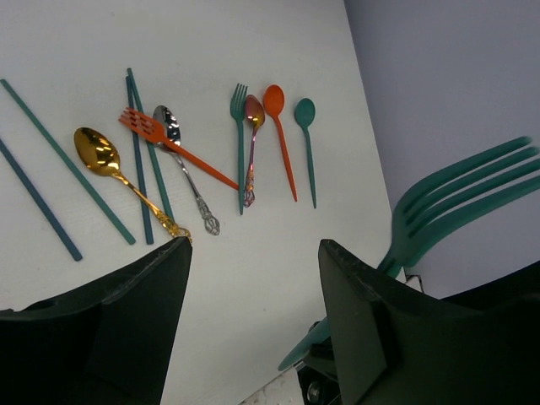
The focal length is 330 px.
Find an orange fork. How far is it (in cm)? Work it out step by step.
Pixel: (137, 121)
Opposite edges: (123, 111), (238, 188)
Apparent size = √((238 - 123)² + (188 - 111)²) = 138 px
Real size ≈ 16.2 cm
Depth = focal length × real size / apparent size = 330 × 16.2 / 138 = 38.7 cm
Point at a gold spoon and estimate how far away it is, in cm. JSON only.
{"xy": [98, 153], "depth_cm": 31.6}
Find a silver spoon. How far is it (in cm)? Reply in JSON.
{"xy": [164, 116], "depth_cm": 36.1}
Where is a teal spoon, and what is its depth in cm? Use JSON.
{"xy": [305, 111], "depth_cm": 52.3}
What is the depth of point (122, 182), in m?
0.344
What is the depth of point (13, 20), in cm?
30.1
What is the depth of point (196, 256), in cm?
38.9
